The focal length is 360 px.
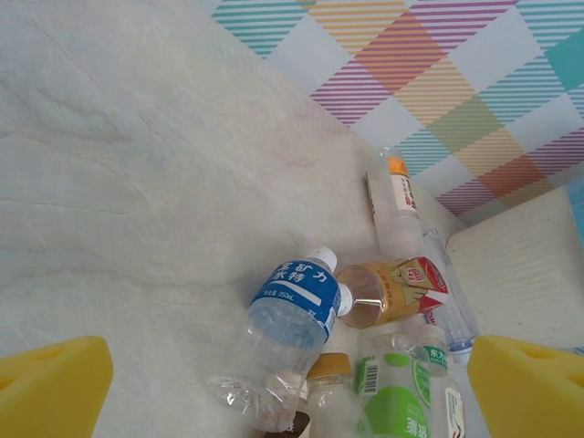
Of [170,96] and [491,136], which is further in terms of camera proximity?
[491,136]

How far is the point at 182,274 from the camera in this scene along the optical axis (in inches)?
10.92

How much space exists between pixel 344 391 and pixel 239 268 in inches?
5.27

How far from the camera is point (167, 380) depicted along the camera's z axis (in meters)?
0.238

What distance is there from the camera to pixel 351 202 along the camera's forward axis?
48.5 cm

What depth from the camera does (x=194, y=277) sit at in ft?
0.929

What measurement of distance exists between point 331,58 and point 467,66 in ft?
0.613

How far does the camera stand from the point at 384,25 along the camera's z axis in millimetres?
450

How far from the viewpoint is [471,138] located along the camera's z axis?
59.0 cm

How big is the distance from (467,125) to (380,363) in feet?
1.372

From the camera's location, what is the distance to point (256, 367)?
0.780 feet

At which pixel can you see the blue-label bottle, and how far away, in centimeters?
[292, 319], 26.1 centimeters

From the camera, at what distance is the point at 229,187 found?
34.6cm

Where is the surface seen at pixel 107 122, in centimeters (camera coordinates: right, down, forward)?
(-14.4, -7.8, 28.5)

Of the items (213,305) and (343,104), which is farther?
(343,104)

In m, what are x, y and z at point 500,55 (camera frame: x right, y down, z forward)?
(0.285, -0.220, 0.472)

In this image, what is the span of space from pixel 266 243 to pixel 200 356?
0.413ft

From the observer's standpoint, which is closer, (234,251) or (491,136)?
(234,251)
